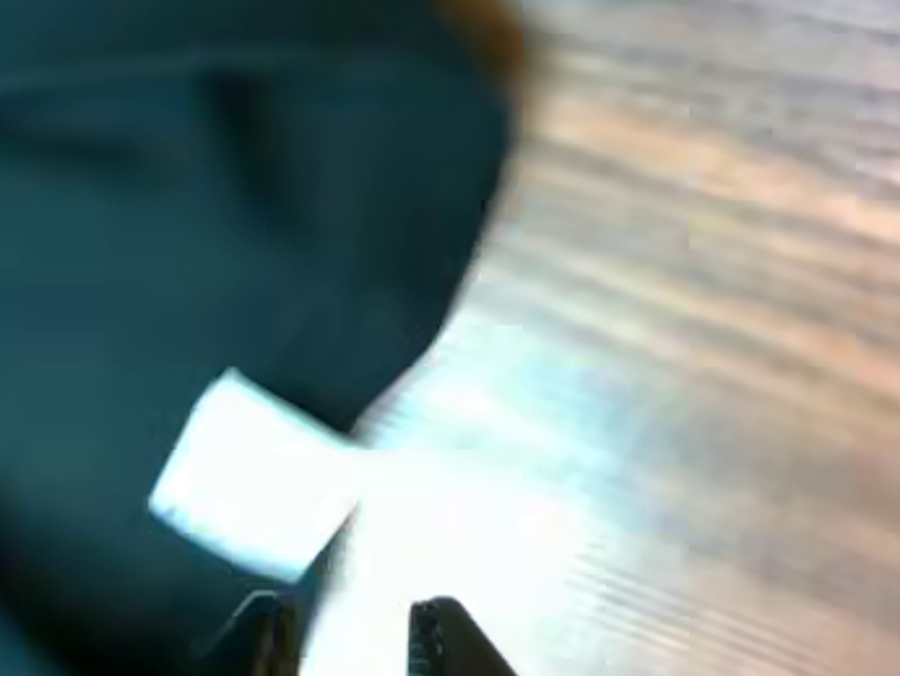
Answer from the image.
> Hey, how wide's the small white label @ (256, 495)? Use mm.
42 mm
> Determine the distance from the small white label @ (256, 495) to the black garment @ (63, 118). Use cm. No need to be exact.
9 cm
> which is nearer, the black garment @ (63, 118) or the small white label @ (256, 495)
The black garment
